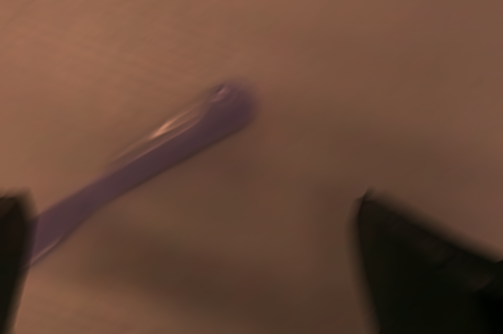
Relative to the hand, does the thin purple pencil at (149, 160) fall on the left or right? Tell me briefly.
It's left for the thin purple pencil at (149, 160).
